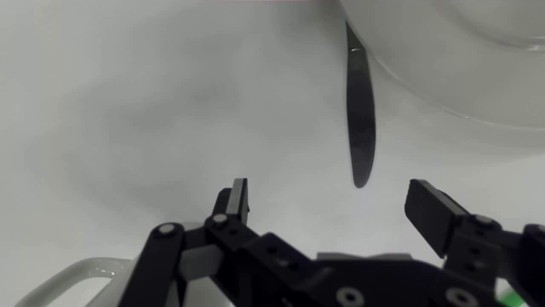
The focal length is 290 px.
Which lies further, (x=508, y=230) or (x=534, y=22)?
(x=508, y=230)

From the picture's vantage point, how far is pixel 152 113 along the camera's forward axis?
19.5 centimetres

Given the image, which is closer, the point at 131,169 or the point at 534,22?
the point at 534,22

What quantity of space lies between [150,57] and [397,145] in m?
0.17

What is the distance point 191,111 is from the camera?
192mm

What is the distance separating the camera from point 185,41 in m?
0.18

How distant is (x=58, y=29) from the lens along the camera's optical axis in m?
0.18

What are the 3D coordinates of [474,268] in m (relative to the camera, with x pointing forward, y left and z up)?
(0.082, -0.058, -0.032)

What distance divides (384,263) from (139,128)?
0.570 ft

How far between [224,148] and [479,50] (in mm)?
158

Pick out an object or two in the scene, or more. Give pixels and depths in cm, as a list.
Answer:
- white plate (477, 76): 15.5 cm
- dark-looking table knife (361, 115): 18.5 cm

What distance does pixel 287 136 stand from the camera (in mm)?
193

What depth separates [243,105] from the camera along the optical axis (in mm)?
189

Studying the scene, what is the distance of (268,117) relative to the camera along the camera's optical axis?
0.19 metres

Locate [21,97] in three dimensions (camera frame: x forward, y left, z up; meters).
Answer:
(0.198, 0.167, 0.038)

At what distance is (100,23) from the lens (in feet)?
0.58

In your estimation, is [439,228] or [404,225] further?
[404,225]

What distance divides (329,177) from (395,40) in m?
0.09
